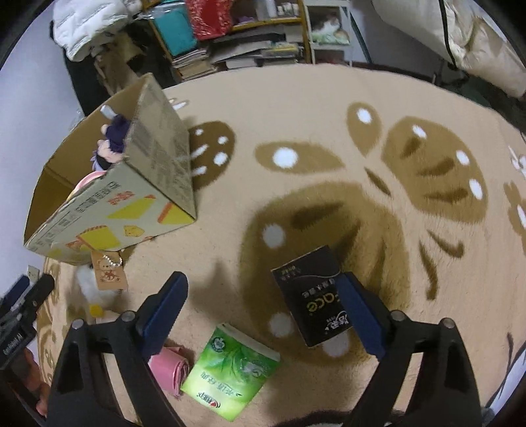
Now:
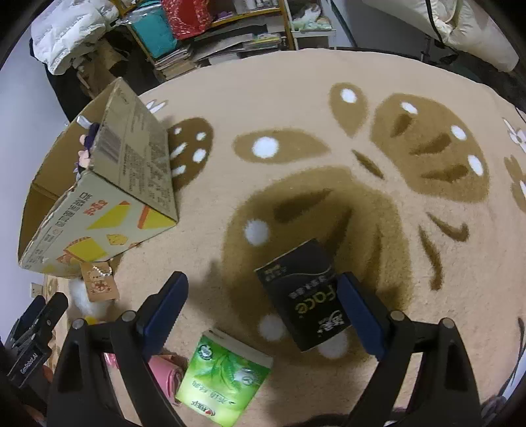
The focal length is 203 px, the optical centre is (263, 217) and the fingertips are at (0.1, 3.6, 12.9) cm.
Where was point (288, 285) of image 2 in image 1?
[301, 285]
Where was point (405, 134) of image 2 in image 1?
[413, 156]
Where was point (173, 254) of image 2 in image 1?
[189, 250]
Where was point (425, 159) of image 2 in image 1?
[429, 180]
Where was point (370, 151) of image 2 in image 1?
[380, 170]
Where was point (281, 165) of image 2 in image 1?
[299, 175]
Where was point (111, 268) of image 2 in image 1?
[121, 259]
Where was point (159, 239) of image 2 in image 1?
[175, 235]
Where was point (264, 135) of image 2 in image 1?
[284, 146]
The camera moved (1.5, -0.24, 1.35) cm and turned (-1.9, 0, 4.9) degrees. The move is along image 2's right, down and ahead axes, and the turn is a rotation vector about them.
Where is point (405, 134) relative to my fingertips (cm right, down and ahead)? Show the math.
Match in image 1: (413, 156)
Lens distortion: too large to triangulate
Depth by eye ≈ 15.9 cm
Right of the camera ≈ 14.6 cm
Down from the camera ≈ -8.6 cm
From the fingertips = (right, down, depth) − fingertips = (14.6, -8.6, 15.9) − (0.1, 3.6, 12.9) = (14.5, -12.2, 3.0) cm
If I closed now, would that point be between the fingertips? no
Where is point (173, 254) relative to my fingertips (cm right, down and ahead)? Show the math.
Match in image 1: (189, 250)
Lens distortion: too large to triangulate
Depth by eye ≈ 17.5 cm
Right of the camera ≈ -8.5 cm
Down from the camera ≈ 3.4 cm
From the fingertips = (right, down, depth) − fingertips = (-8.5, 3.4, 17.5) − (0.1, 3.6, 12.9) = (-8.6, -0.2, 4.6) cm
If I closed now, would that point be between the fingertips? no
